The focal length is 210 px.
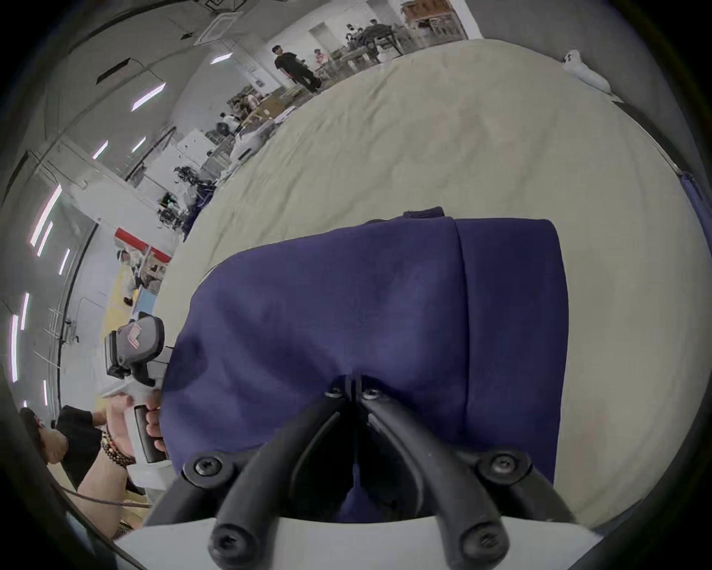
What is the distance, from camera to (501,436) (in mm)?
68

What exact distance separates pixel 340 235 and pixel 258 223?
0.721 feet

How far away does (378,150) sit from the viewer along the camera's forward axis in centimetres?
20.6

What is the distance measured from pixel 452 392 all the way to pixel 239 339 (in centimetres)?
15.3

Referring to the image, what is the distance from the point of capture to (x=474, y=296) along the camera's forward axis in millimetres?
98

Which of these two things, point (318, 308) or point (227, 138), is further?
point (227, 138)

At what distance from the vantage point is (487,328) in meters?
0.09

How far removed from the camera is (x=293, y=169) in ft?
1.02

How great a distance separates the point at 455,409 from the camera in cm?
8.4

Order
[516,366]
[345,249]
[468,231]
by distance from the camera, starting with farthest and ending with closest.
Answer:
[345,249]
[468,231]
[516,366]

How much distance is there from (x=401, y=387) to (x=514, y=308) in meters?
0.07

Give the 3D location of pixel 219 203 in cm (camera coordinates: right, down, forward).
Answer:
(-45.9, -27.5, 57.8)

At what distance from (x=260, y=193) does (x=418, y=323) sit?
0.39 m

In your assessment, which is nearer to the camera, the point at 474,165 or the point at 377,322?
the point at 377,322

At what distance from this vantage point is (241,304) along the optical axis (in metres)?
0.15

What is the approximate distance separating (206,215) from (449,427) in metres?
0.91

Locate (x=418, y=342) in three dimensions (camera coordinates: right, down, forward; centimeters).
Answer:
(3.1, 2.8, 9.9)

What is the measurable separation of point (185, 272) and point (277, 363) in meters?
0.60

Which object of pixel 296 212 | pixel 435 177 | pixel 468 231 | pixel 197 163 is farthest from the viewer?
pixel 197 163

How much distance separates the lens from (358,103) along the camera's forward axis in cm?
32.2

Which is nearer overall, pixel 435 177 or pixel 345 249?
pixel 345 249

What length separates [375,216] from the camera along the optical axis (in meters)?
0.17

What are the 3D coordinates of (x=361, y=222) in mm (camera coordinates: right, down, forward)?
(5, -54, 174)
